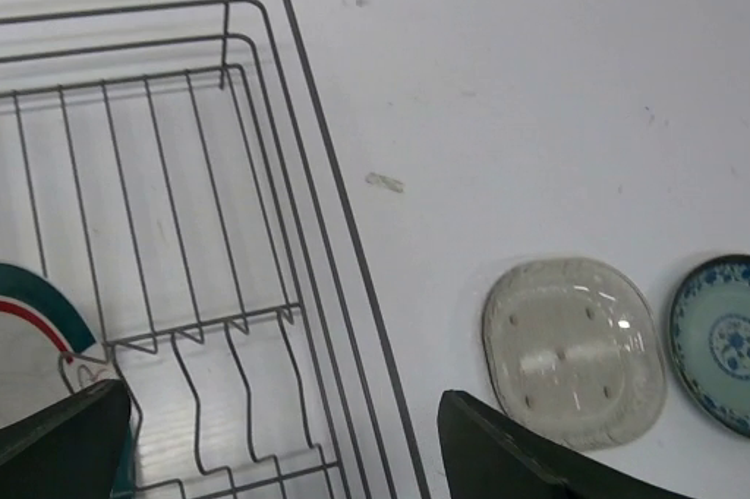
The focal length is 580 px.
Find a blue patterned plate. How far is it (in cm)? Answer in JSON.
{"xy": [721, 306], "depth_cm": 46.3}
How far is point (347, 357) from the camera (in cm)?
41.4
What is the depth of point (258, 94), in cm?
45.1
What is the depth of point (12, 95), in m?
0.419
